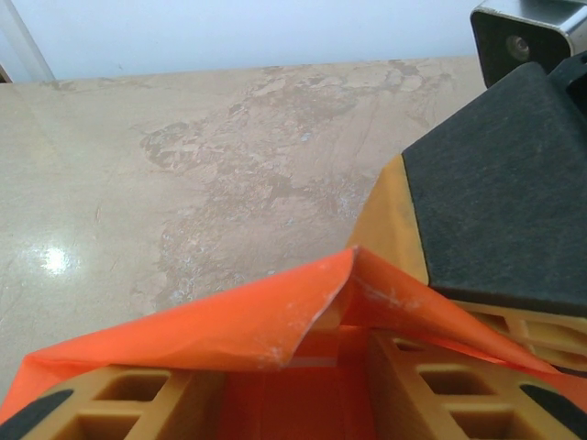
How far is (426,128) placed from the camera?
1.295 feet

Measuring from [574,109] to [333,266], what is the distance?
6.2 cm

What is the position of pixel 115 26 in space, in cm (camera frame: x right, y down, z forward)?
(-23.4, -25.7, 47.4)

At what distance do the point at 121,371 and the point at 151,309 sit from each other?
0.686 ft

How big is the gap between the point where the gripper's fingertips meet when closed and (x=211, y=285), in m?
0.19

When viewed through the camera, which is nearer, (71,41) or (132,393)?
(132,393)

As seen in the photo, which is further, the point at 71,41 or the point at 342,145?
the point at 71,41

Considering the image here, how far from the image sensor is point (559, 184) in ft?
0.20

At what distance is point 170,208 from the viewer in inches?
12.86

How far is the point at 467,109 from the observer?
82 mm

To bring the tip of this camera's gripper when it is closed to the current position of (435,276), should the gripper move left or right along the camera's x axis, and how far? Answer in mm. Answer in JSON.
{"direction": "right", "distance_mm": 26}

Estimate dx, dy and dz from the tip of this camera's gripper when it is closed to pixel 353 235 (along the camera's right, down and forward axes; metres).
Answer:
(0.017, -0.029, 0.006)

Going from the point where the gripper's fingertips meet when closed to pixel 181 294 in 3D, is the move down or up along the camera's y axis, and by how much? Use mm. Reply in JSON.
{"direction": "down", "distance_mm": 24}

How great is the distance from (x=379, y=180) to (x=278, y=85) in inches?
15.70

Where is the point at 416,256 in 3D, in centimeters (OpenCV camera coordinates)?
(2.5, 0.8, 7.0)

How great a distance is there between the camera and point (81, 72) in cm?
51.7

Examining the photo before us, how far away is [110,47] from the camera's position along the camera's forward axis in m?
0.49

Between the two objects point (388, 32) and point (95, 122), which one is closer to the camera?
point (95, 122)

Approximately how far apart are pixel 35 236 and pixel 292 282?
332 mm

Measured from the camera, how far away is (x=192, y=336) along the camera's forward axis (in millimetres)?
63

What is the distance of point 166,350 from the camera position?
0.214ft

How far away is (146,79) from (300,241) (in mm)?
329

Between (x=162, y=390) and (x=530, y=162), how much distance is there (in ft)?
0.26

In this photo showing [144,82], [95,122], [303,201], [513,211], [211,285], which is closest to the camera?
[513,211]

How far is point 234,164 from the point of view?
0.36m

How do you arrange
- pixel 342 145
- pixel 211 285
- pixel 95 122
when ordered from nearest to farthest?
pixel 211 285
pixel 342 145
pixel 95 122

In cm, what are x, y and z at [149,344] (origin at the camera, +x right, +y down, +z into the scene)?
(-2.6, 2.4, 6.7)
